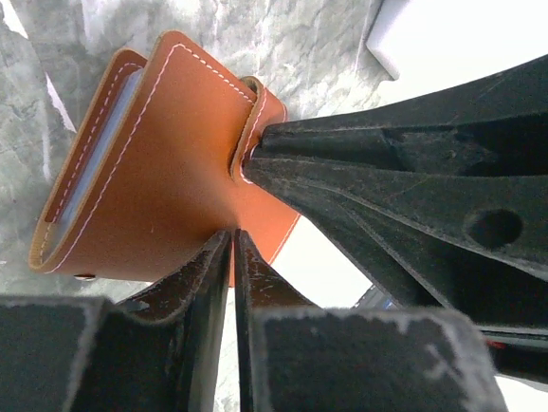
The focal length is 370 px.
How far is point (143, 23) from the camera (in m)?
0.113
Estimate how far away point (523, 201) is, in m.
0.069
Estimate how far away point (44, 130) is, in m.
0.105
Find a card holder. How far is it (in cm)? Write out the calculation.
Position in the image: (151, 180)
Opposite edges: (140, 279), (232, 75)
Size in pixels = sqrt((232 - 140)^2 + (279 - 75)^2) = 224 px
True size ≈ 7.4 cm
Depth = focal length * true size / size in pixels = 370 * 7.4 / 224 = 12.2 cm
